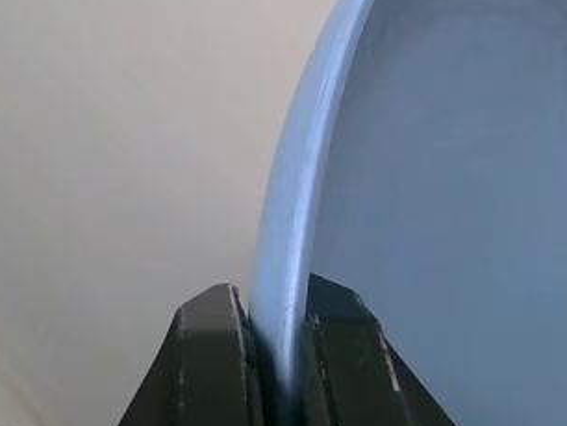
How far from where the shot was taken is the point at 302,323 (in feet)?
0.252

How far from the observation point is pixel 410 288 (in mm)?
132

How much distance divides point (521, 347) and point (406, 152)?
0.053m

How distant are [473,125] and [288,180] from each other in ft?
0.261

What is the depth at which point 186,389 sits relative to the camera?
0.221 ft

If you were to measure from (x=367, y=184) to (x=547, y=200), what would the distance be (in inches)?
2.54

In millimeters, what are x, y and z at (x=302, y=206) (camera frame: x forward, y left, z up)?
(80, -2, 1)

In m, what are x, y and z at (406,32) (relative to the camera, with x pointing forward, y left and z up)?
(0.134, -0.021, 0.032)

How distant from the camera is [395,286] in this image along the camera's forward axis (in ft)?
0.422

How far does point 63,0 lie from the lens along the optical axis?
32.02 inches

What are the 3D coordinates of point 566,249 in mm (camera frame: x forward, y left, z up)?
(176, -64, -9)

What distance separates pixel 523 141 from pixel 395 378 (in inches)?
4.20

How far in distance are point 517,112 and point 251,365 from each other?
0.111 m

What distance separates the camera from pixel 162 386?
70 millimetres

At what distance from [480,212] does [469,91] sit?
0.079 feet

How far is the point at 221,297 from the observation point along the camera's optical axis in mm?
82

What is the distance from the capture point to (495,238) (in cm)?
15.6

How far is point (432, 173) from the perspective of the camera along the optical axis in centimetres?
14.2
